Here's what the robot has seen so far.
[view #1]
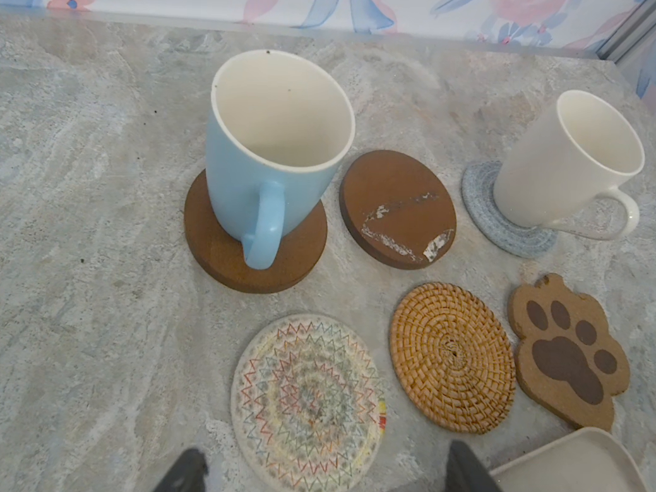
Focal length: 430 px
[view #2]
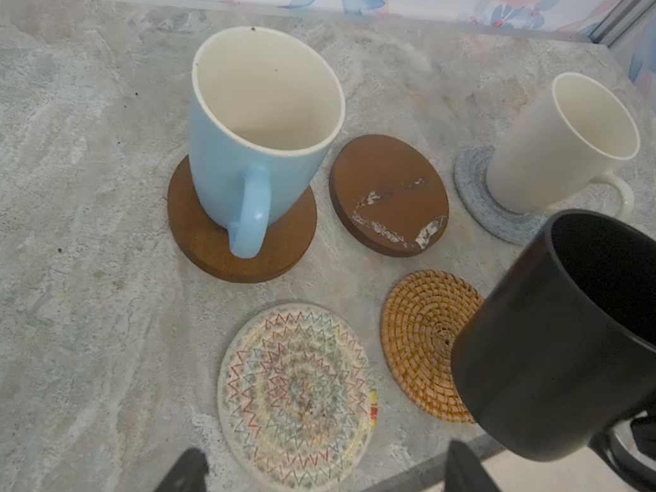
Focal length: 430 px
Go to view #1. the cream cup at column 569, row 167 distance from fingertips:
32.3 centimeters
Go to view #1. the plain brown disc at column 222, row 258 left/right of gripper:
left
